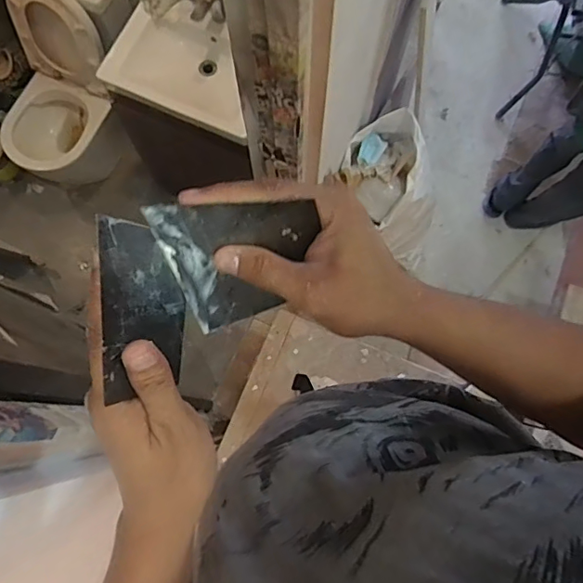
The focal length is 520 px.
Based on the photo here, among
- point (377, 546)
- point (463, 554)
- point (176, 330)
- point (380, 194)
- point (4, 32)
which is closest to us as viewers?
point (463, 554)

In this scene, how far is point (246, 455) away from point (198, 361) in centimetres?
174.1

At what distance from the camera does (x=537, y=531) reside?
245mm

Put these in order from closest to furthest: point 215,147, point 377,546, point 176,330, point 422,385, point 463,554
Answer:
point 463,554
point 377,546
point 176,330
point 422,385
point 215,147

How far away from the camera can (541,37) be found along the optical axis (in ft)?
7.752

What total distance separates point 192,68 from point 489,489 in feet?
5.596

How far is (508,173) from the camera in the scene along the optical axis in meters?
2.235

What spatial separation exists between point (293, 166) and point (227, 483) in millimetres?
941

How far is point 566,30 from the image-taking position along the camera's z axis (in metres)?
2.192

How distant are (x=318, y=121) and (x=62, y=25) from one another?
121.6cm

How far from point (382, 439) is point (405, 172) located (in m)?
1.377

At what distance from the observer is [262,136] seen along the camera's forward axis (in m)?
1.222

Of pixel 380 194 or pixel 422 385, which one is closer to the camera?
pixel 422 385

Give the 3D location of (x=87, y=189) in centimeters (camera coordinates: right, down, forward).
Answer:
(-91.2, -45.5, 232.8)

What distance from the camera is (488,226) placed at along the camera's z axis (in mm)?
2273

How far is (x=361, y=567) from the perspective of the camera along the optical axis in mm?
298

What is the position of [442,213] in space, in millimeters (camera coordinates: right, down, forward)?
(646, -332, 2226)

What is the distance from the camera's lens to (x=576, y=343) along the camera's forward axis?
375 mm

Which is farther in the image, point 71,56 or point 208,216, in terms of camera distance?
point 71,56

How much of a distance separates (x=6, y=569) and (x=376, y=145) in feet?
4.929

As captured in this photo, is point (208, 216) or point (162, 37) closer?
point (208, 216)

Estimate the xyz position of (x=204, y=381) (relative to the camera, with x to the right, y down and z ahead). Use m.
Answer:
(-0.362, 0.374, 2.169)

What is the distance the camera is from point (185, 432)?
30.2cm
